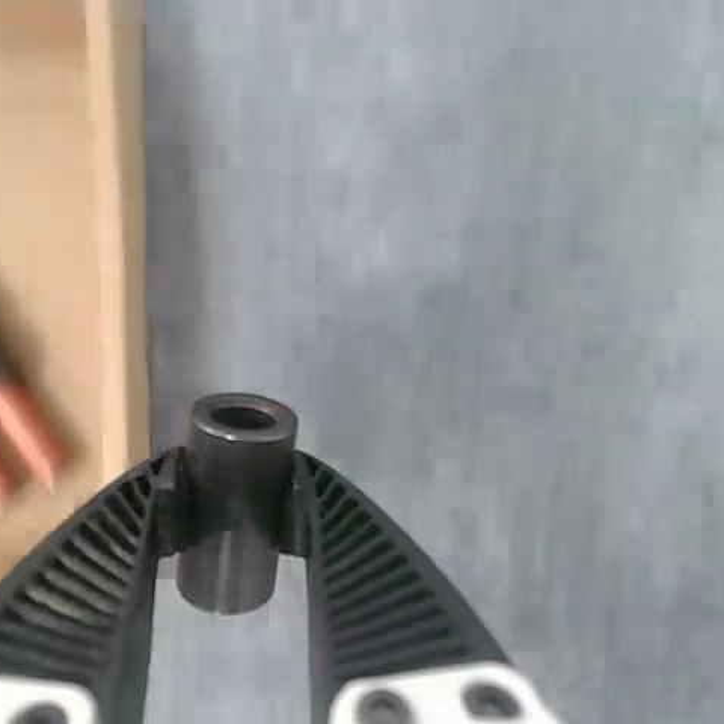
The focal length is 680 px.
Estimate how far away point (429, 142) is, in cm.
19.9
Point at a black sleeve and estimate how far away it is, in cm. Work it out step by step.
Pixel: (233, 551)
Edge pixels: (228, 615), (245, 394)
Apparent size = √((245 − 228)² + (615 − 394)²) = 222 px
True size ≈ 4.0 cm
Depth = focal length × true size / apparent size = 680 × 4.0 / 222 = 12.3 cm
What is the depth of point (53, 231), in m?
0.195
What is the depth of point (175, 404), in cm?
18.7
